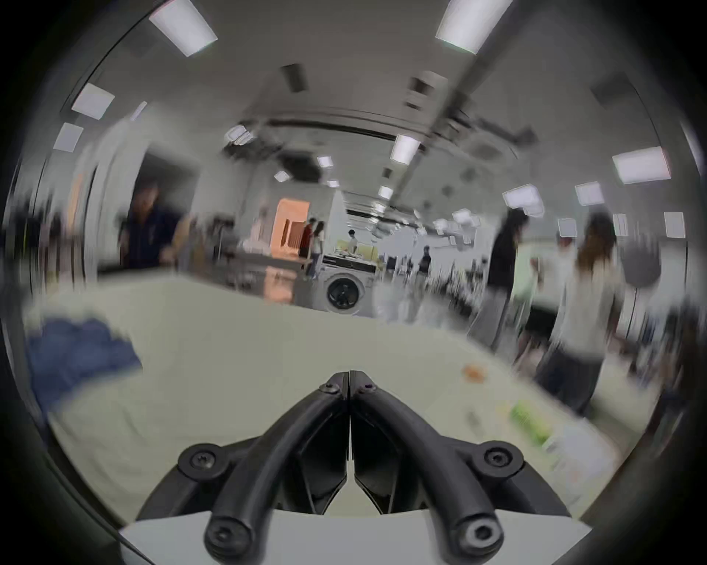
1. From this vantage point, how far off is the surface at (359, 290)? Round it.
224 cm
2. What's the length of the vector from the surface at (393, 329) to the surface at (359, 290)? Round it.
126 cm
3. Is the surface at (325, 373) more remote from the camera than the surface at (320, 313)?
No
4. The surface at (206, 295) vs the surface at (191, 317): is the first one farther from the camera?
Yes
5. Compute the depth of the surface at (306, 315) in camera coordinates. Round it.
107 cm
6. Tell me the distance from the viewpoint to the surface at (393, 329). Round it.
100 cm
